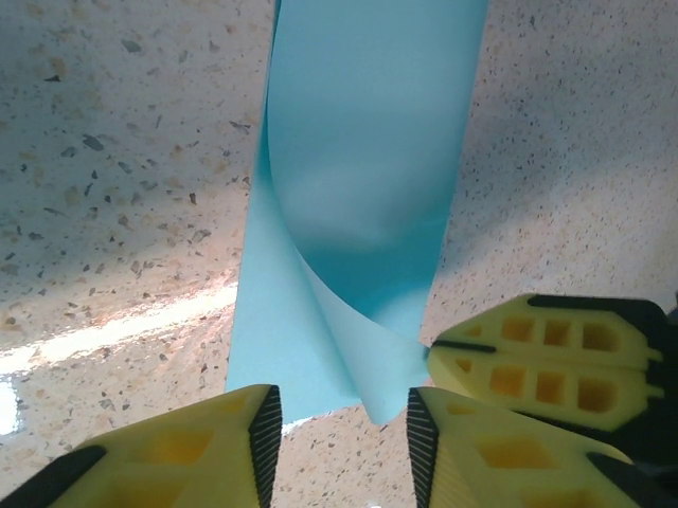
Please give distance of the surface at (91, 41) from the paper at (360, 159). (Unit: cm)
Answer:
9 cm
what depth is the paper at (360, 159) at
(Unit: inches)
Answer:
6 in
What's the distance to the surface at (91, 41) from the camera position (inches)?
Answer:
4 in
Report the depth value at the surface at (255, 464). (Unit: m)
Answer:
0.07 m
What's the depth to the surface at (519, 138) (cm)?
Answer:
21 cm
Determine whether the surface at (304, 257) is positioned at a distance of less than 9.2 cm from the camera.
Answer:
no
